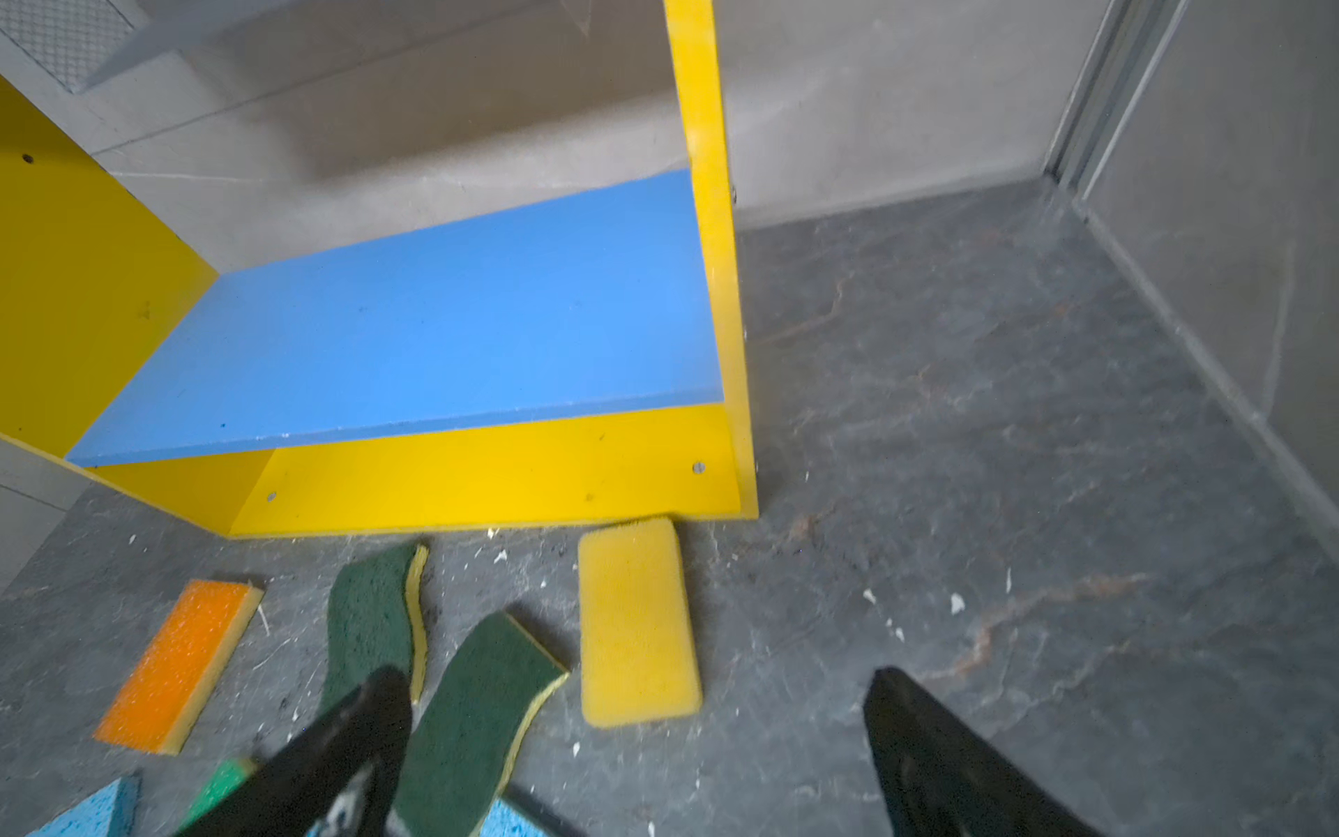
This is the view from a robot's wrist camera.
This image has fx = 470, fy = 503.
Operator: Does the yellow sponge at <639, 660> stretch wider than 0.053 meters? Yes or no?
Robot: Yes.
